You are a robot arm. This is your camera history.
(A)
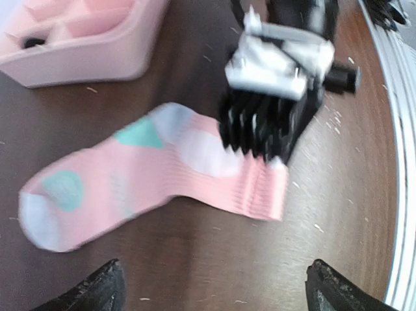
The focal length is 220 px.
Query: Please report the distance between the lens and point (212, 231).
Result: approx. 20.1 cm
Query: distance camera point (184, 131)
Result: approx. 21.4 cm
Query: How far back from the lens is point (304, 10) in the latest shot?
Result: approx. 11.3 cm
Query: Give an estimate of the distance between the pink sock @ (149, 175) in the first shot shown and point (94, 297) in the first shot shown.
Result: approx. 14.9 cm
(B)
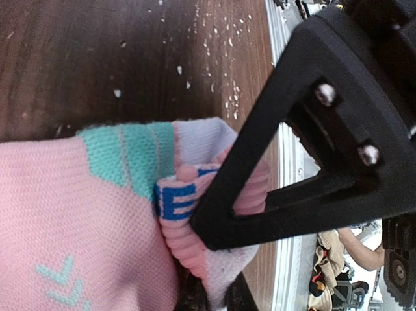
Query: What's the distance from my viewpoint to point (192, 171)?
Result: approx. 7.8 cm
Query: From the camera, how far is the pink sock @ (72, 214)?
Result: approx. 5.6 cm
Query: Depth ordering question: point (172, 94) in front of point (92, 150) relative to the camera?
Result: no
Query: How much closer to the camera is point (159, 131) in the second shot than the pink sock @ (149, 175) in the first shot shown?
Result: 12.5 cm
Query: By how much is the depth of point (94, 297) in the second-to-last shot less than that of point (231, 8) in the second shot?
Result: 9.7 cm
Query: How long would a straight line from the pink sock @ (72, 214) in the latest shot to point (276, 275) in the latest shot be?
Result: approx. 24.4 cm
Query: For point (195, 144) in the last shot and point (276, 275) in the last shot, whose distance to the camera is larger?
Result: point (276, 275) in the last shot
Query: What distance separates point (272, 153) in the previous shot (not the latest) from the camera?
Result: approx. 8.9 cm
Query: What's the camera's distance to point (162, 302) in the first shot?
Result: approx. 18.2 cm
